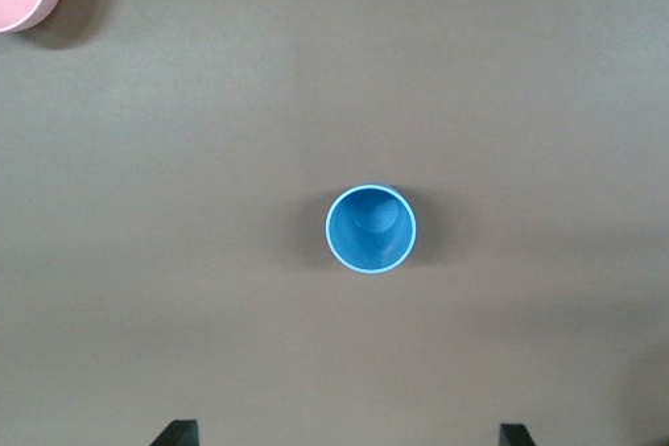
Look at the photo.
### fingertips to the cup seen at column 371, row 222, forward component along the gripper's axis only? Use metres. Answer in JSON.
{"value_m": 0.391}

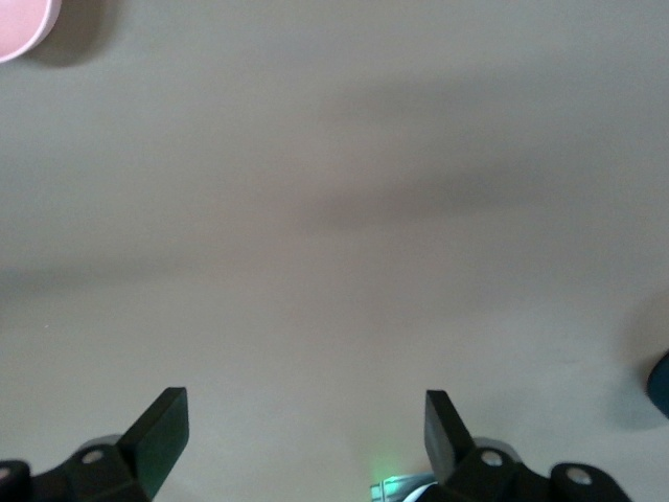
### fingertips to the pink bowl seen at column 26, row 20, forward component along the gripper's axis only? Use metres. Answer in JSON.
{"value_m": 0.180}

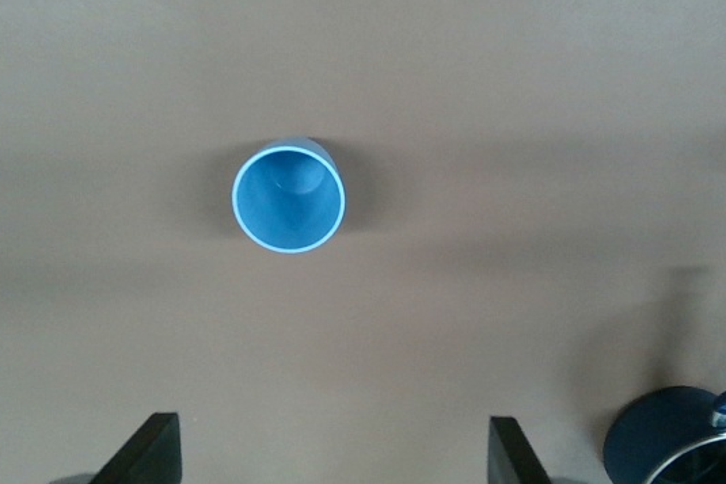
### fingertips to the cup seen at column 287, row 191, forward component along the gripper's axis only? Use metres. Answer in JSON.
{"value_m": 0.318}

